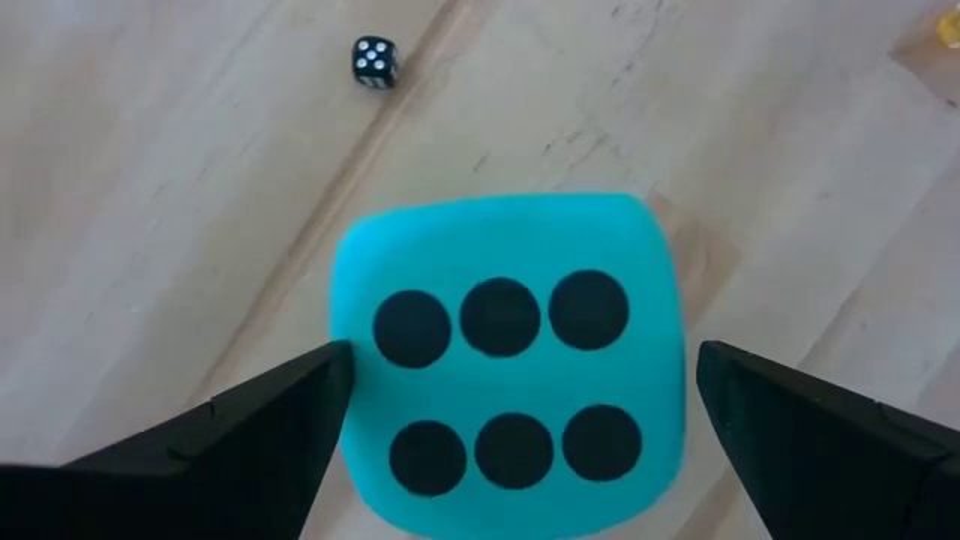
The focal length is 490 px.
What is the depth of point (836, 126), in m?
0.18
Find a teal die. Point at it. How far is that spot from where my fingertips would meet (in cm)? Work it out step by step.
Where the fingertips would meet: pixel (529, 359), depth ≈ 11.0 cm
Teal die: pixel (504, 299), depth ≈ 10.4 cm
Ahead = object depth - fingertip depth = 10.4 - 11.0 = -0.6 cm
Right of the fingertips ≈ -0.6 cm
Down from the fingertips ≈ -1.4 cm
Total distance = √(ahead² + right² + down²) = √((-0.6)² + (-0.6)² + (-1.4)²) = 1.6 cm
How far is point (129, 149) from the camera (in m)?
0.18
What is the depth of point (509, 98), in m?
0.18
